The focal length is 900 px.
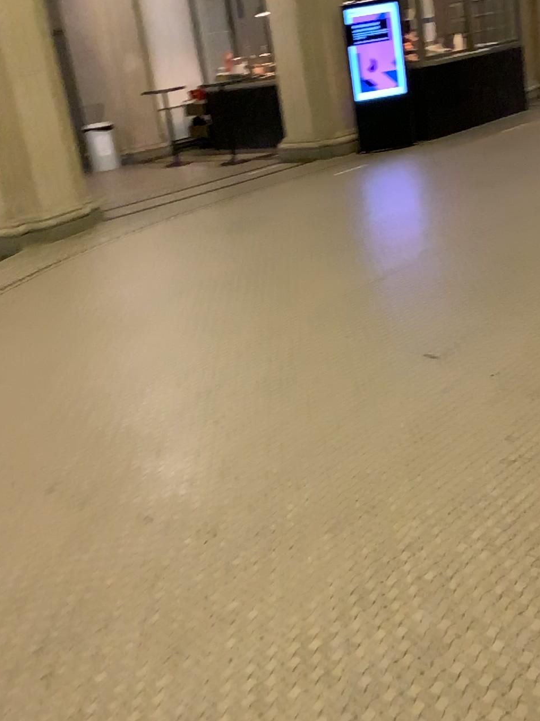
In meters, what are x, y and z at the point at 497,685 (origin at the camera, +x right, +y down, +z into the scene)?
(0.52, 0.74, 2.10)

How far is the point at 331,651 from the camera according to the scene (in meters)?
2.32

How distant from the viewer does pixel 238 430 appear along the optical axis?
373 centimetres

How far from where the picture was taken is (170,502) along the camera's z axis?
10.6 feet

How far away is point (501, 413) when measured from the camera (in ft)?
11.3

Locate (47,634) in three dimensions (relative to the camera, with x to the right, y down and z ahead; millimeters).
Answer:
(-623, 767, 2628)

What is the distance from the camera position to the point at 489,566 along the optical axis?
2.54 metres

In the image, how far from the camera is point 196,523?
3.07 m

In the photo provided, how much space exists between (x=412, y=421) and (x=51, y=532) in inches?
54.8

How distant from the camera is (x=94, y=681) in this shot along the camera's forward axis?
2.39m

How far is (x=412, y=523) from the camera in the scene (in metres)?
2.82

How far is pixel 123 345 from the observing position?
5.01m

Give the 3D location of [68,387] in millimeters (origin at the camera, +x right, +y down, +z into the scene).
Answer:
(-995, 134, 4535)
